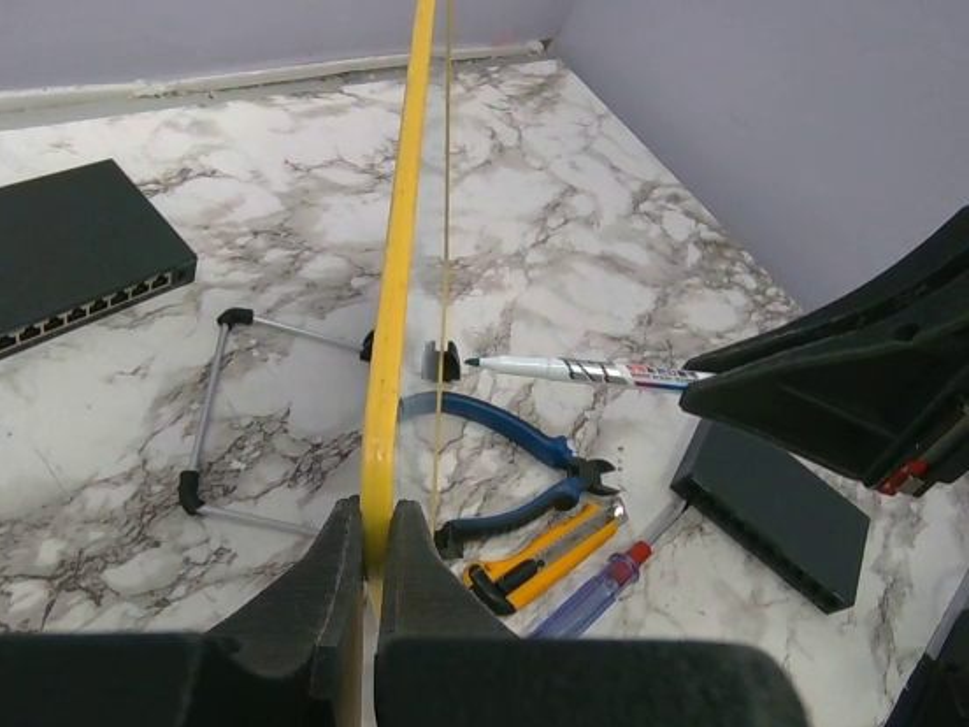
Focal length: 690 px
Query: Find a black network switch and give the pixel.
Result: (21, 264)
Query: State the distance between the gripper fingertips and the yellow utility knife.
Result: 31.5 centimetres
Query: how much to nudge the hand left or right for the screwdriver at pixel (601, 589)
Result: right by 13.0 centimetres
